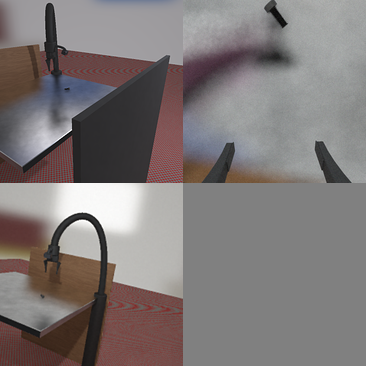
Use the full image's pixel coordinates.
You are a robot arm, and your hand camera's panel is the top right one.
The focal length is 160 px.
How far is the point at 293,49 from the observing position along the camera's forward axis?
0.219 m

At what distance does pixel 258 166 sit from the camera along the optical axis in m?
0.301

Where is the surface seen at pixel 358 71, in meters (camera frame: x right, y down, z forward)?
(0.119, -0.029, 0.230)

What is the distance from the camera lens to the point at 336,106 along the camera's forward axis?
25.2 centimetres

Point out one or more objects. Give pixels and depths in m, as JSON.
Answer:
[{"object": "bolt", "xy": [275, 12], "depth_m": 0.191}]

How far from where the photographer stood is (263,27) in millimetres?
209

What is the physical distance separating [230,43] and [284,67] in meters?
0.080

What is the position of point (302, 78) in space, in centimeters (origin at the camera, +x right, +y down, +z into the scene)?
(4.1, -1.9, 23.5)

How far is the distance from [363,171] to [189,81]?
0.341 m

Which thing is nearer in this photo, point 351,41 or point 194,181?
point 351,41

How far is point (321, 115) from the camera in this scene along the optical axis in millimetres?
258

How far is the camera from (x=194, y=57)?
0.224 metres

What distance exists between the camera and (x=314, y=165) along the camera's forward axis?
0.299m

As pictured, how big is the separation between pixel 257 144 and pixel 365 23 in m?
0.241

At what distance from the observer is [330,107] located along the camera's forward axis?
253 millimetres

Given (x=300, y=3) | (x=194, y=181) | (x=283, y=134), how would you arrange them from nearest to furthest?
(x=300, y=3), (x=283, y=134), (x=194, y=181)

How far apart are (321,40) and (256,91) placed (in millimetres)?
116

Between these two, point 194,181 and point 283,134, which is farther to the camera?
point 194,181
